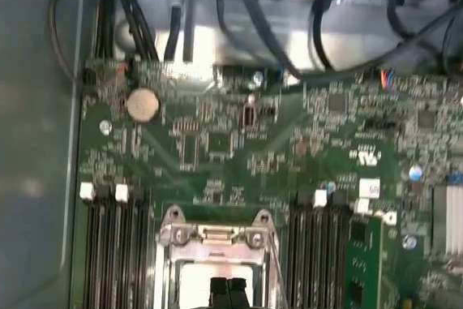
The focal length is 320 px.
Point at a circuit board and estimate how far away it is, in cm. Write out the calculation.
Position in the image: (224, 143)
Endpoints: (76, 204), (434, 217)
Apparent size = sqrt((434 - 76)^2 + (217 - 204)^2) = 358 px
Real size ≈ 22.5 cm
Depth = focal length * real size / apparent size = 320 * 22.5 / 358 = 20.1 cm
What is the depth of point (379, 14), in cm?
22.1
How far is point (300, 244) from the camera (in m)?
0.198
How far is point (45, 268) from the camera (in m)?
0.173
